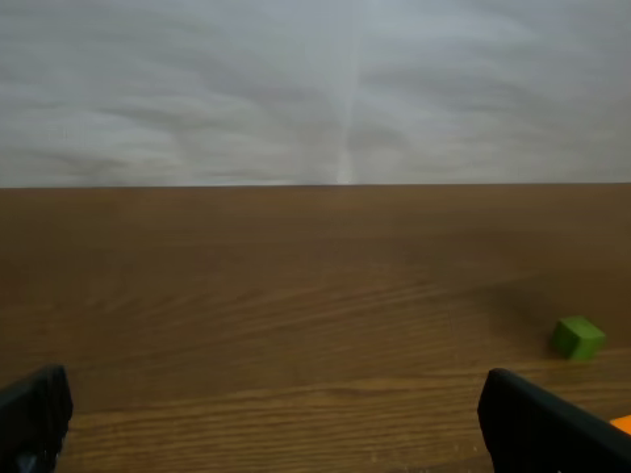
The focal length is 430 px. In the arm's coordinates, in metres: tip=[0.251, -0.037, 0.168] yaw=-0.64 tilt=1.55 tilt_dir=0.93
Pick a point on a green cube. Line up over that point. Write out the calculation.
Green cube: at (577, 338)
Going straight down, the gripper lands: below the picture
Offset right in the picture ≈ 0.264 m
Offset up in the picture ≈ 0.229 m
Picture right, in the arm's axes = (cos(yaw), sin(yaw)) = (cos(-0.64), sin(-0.64)) = (0.802, -0.597)
Picture up, in the arm's axes = (-sin(yaw), cos(yaw)) = (0.597, 0.802)
Move = offset right × picture right + offset up × picture up = 0.264 × (0.802, -0.597) + 0.229 × (0.597, 0.802) = (0.348, 0.026) m
Goal = tip + move = (0.251, -0.037) + (0.348, 0.026) = (0.599, -0.011) m
Distance to move = √(0.348² + 0.026²) = 0.349 m
Lined up before the move (within 0.02 m)? 0.349 ≥ 0.02, so no
